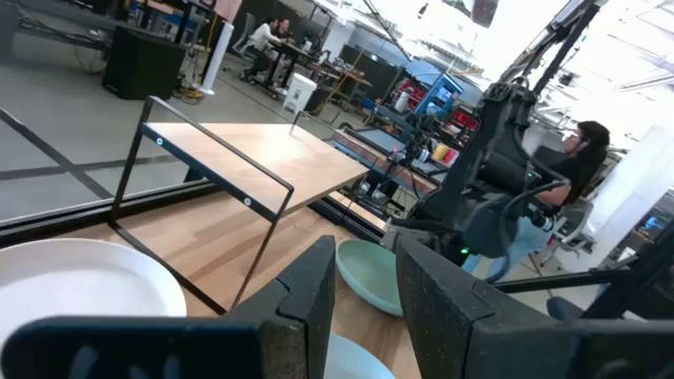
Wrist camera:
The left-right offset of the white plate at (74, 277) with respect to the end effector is 28.5 centimeters left.
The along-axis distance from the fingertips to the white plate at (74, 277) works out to 20.1 centimeters.
